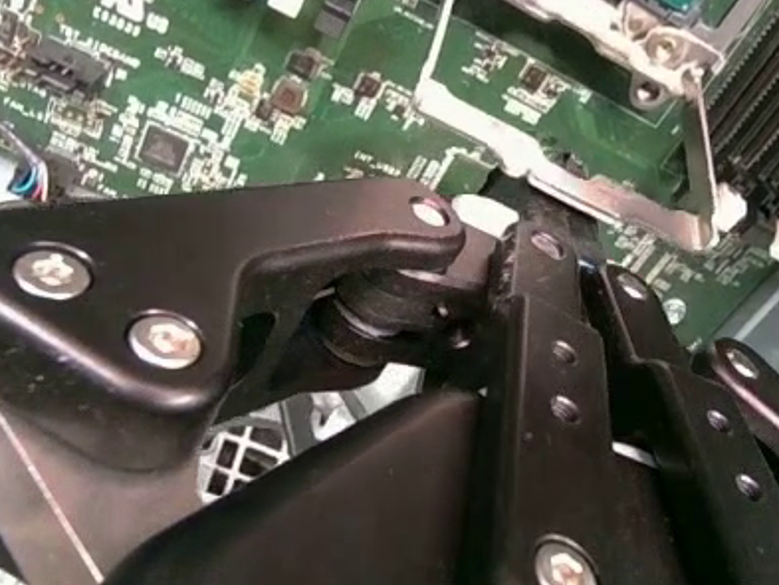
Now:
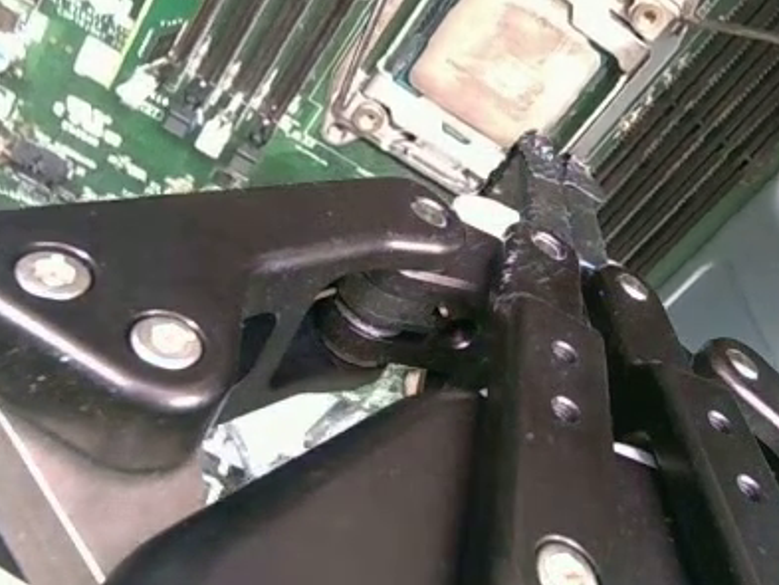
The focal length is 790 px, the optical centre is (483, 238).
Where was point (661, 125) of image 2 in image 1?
out of view
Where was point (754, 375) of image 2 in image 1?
on the gripper
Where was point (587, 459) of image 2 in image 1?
on the gripper
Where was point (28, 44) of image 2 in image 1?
out of view
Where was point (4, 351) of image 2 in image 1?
on the gripper
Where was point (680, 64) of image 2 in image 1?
out of view
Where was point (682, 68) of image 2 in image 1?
out of view
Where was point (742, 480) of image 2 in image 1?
on the gripper
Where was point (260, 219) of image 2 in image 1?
on the gripper
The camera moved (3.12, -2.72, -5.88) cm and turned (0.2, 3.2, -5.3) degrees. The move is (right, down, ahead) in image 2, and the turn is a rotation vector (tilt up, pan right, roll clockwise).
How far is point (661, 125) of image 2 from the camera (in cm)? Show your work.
Match in image 1: out of view, so can't triangulate
Depth by eye ≈ 23.6 cm
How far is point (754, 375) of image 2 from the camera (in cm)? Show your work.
Match in image 1: it moves with the camera, so can't triangulate
Depth by eye ≈ 11.5 cm
